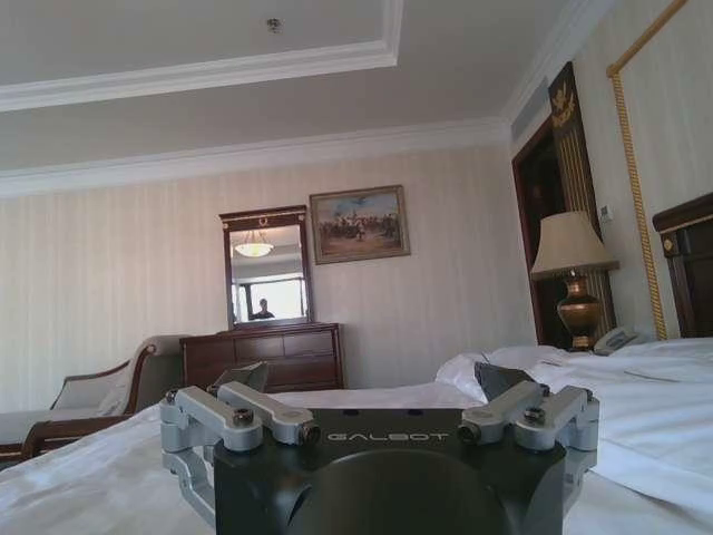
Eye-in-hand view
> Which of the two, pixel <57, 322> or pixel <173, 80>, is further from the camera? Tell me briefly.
Pixel <57, 322> is more distant.
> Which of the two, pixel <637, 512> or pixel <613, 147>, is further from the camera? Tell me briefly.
Pixel <613, 147> is more distant.
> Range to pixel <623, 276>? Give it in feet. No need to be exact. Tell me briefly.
7 feet from the camera.
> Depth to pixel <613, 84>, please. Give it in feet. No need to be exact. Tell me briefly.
Looks like 7 feet.
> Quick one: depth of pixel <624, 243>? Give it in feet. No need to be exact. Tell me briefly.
I'd estimate 7 feet.
